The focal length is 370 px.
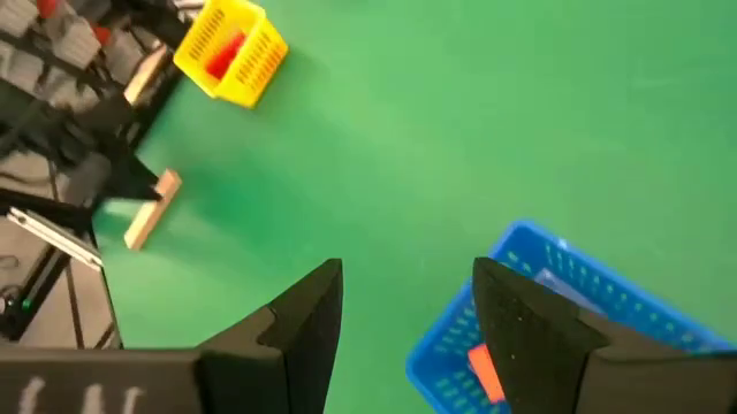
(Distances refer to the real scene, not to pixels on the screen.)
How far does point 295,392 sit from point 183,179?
0.532m

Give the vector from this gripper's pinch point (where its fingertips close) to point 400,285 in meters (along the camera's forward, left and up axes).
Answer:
(0.189, -0.013, -0.042)

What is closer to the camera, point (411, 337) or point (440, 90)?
point (411, 337)

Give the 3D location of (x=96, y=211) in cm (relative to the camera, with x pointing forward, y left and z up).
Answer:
(65.4, 48.6, -0.2)

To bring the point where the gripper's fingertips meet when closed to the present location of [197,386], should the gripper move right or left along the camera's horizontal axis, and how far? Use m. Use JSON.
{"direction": "left", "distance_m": 0.027}

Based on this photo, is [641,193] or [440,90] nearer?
[641,193]

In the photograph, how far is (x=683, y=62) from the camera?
233mm

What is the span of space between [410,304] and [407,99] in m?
0.187

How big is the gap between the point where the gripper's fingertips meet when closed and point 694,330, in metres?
0.138

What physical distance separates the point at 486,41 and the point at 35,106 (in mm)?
464

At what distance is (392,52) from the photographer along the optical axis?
37.7 cm

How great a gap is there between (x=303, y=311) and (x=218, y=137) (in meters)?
0.491

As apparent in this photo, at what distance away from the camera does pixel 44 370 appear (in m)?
0.035

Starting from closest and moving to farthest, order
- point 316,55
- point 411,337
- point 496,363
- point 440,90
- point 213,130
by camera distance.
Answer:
point 496,363 → point 411,337 → point 440,90 → point 316,55 → point 213,130

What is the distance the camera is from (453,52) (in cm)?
33.5

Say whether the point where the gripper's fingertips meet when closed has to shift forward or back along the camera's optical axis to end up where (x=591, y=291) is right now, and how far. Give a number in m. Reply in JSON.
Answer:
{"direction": "forward", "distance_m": 0.097}

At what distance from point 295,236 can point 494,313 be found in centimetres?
30.7

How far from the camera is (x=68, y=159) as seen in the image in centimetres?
42.0

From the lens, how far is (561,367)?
6.5 centimetres

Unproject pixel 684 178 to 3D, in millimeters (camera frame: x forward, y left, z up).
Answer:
(216, -184, 18)

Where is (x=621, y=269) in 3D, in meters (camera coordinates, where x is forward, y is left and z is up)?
(0.221, -0.150, -0.036)

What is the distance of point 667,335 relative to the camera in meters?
0.175

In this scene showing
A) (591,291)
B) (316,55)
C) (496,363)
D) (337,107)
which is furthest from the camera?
(316,55)

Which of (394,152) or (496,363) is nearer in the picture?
(496,363)

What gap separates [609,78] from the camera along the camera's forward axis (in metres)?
0.255

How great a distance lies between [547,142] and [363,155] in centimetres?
16.3

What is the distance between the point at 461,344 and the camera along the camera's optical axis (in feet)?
0.774
